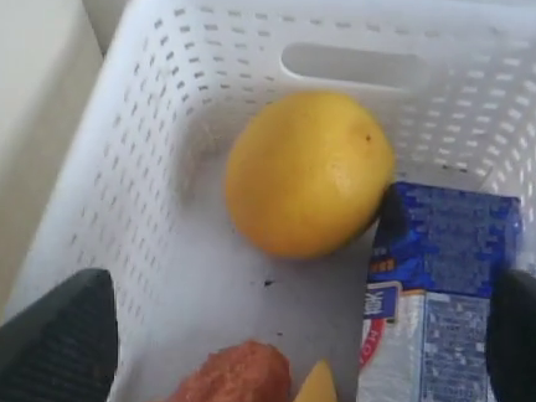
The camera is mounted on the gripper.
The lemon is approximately 2.4 inches in width.
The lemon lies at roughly 8.0 inches from the camera.
